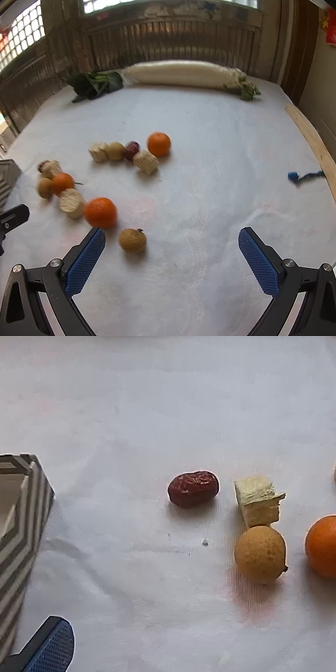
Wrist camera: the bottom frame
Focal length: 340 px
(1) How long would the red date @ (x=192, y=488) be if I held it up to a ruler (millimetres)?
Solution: Estimated 29 millimetres.
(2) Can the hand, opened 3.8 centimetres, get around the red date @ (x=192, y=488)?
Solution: Yes.
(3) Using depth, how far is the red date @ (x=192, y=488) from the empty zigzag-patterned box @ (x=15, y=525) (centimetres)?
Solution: That's roughly 10 centimetres.
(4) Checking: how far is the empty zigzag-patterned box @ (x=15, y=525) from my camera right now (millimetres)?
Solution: The empty zigzag-patterned box @ (x=15, y=525) sits about 146 millimetres away.
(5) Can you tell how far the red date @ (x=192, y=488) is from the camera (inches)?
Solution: I'd say 7 inches.
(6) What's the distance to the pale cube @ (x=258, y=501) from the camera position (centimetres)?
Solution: Somewhere near 17 centimetres.
